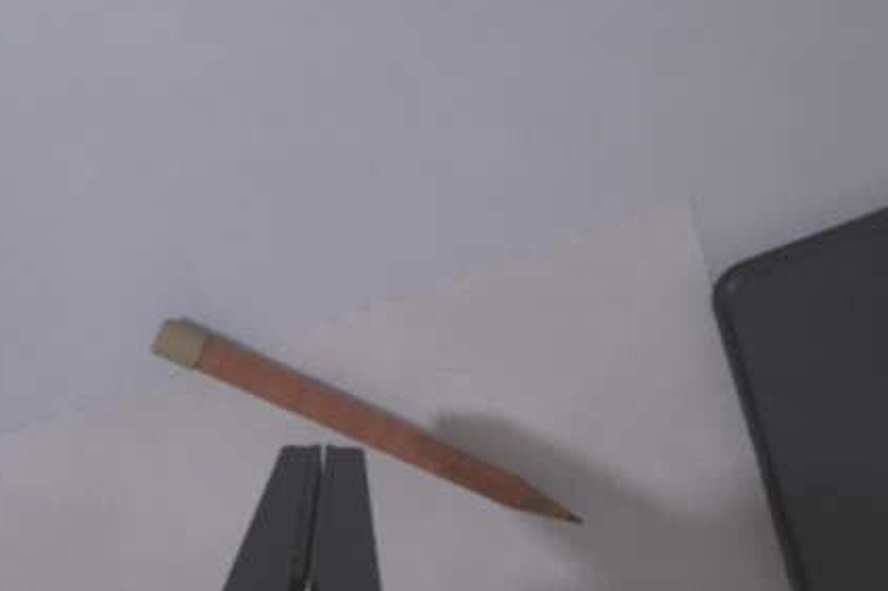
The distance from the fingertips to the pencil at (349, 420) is 4.6 centimetres.
